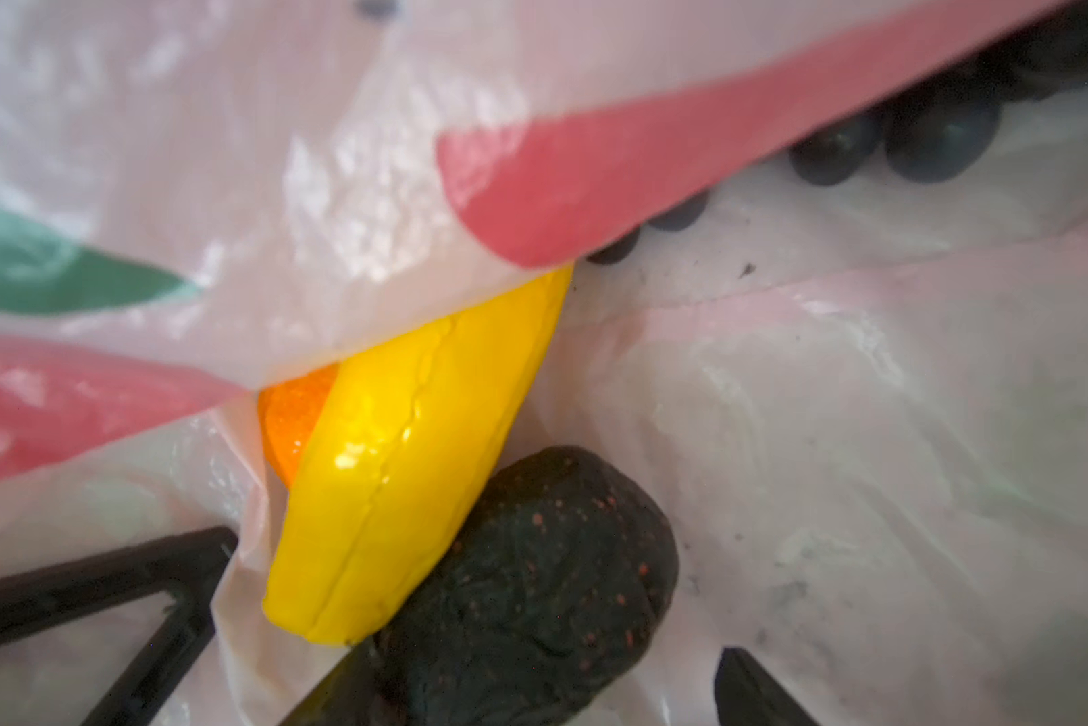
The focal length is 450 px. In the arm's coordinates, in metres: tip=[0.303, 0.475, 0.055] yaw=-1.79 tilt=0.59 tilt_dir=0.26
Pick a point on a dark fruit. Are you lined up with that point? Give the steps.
Dark fruit: pixel (947, 111)
Spot straight below the gripper: (539, 677)
Offset right in the picture ≈ 0.080 m
Offset up in the picture ≈ 0.105 m
Picture right, in the arm's axes = (cos(yaw), sin(yaw)) = (cos(-1.79), sin(-1.79)) = (-0.217, -0.976)
Picture up, in the arm's axes = (-sin(yaw), cos(yaw)) = (0.976, -0.217)
Move = offset right · picture right + offset up · picture up = 0.080 · (-0.217, -0.976) + 0.105 · (0.976, -0.217) = (0.085, -0.101) m
Target = tip + move = (0.303, 0.475) + (0.085, -0.101) = (0.388, 0.374) m
Length of the move = √(0.085² + (-0.101)²) = 0.132 m
Lined up (within 0.02 m)? 0.132 ≥ 0.02, so no
